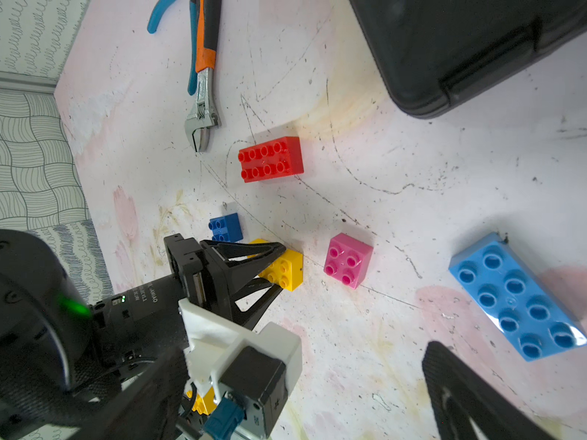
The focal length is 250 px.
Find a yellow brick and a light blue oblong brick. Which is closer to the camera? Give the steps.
Yellow brick: at (292, 264), depth ≈ 24.3 cm
Light blue oblong brick: at (517, 295), depth ≈ 14.2 cm
Comparison: 14.2 < 24.3
Closer to the camera: light blue oblong brick
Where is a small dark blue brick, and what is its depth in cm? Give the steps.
Pixel: (226, 227)
Edges: (212, 232), (240, 225)
Span in pixels = sqrt((240 - 212)^2 + (232 - 225)^2) = 29 px
Real span ≈ 3.6 cm
Depth = focal length * real span / span in pixels = 250 * 3.6 / 29 = 31.0 cm
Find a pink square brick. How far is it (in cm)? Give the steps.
Pixel: (347, 259)
Edges: (338, 280), (356, 239)
Span in pixels = sqrt((356 - 338)^2 + (280 - 239)^2) = 45 px
Real span ≈ 3.6 cm
Depth = focal length * real span / span in pixels = 250 * 3.6 / 45 = 20.0 cm
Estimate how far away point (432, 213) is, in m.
0.177
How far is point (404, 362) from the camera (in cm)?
21.4
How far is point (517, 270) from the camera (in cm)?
14.1
